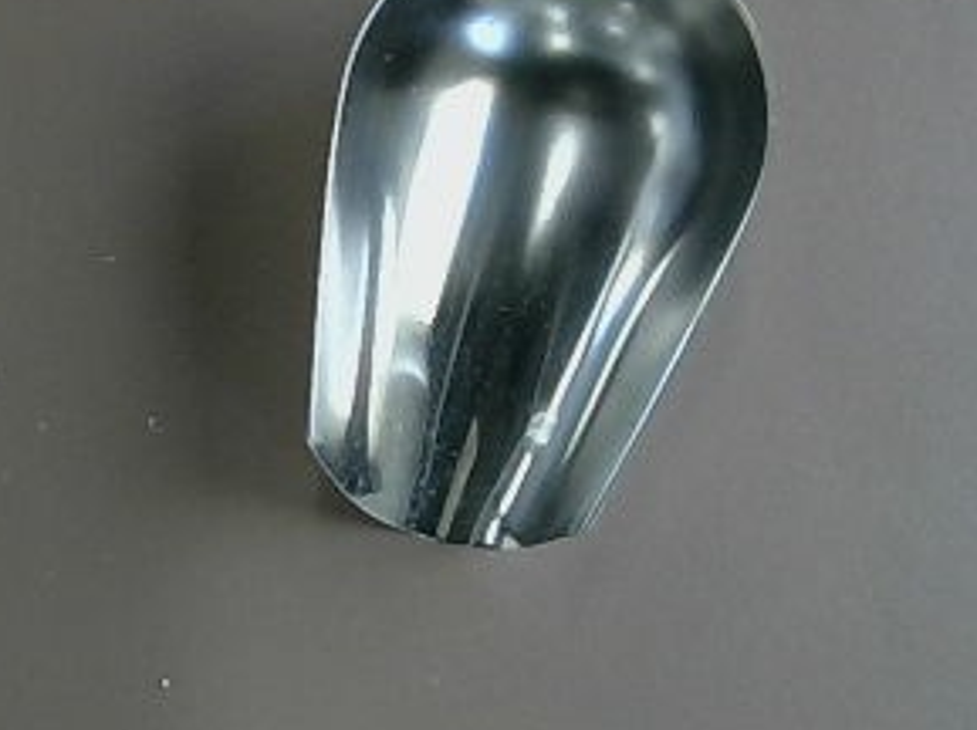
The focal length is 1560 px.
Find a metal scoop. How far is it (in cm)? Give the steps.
Position in the image: (552, 103)
Endpoints: (374, 14), (763, 87)
Span in the image = sqrt((763 - 374)^2 + (87 - 14)^2) = 396 px
Physical span: about 8.8 cm
Distance from the camera = focal length * physical span / span in the image = 1560 * 8.8 / 396 = 34.7 cm
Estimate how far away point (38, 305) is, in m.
0.390
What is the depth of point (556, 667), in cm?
37.6
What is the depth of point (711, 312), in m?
0.384
